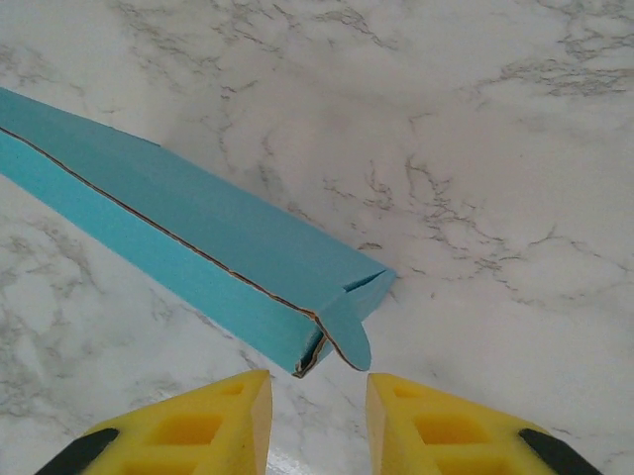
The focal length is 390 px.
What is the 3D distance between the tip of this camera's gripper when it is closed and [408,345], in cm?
15.5

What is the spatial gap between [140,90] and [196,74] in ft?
0.17

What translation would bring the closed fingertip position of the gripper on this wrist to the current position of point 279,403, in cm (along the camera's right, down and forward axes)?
(-2.5, 6.9, 15.9)

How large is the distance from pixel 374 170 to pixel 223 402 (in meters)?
0.20

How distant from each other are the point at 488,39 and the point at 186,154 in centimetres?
22.1

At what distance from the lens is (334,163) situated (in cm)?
26.2

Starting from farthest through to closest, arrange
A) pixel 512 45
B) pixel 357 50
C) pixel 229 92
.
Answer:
pixel 229 92 > pixel 357 50 > pixel 512 45

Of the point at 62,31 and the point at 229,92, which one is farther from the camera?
the point at 62,31

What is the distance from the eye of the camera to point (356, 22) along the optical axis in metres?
0.27

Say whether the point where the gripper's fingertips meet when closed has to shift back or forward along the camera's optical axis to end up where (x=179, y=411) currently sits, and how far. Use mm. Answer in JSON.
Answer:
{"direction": "back", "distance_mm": 22}

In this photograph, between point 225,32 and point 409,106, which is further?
point 225,32

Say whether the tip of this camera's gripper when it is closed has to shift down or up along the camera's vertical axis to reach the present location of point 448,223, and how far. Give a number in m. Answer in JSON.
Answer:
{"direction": "up", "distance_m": 0.047}

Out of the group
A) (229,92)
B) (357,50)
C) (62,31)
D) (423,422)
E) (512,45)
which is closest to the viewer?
(423,422)

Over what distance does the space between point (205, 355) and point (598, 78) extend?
11.87 inches

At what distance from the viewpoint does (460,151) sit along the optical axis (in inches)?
9.52

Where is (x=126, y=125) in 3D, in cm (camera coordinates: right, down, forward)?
(-15.2, -9.3, 31.0)

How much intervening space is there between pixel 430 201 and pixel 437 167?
0.072ft

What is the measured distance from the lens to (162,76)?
30.7 centimetres

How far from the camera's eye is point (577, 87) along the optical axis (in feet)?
0.75

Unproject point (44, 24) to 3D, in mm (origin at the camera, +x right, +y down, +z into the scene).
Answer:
(-245, -195, 347)

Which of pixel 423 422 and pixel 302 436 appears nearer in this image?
pixel 423 422

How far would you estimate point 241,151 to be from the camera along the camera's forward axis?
28.1 cm

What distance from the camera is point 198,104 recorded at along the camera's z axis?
0.29 m

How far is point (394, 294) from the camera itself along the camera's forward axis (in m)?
0.24

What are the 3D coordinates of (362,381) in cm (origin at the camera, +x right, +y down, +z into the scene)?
(2.8, 8.7, 24.0)

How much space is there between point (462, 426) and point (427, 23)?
263 millimetres

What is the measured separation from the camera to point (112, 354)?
0.29 m
